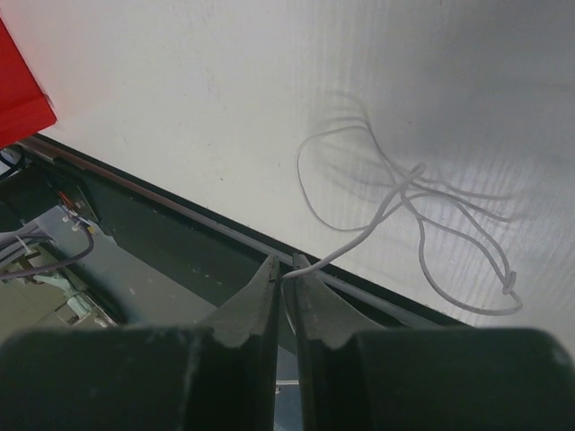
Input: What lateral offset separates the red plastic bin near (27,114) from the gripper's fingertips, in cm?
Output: left: 25.8 cm
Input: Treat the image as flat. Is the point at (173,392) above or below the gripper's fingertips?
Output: below
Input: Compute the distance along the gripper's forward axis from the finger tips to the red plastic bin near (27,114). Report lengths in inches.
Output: 8.6 in
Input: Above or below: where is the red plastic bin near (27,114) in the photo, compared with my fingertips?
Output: above
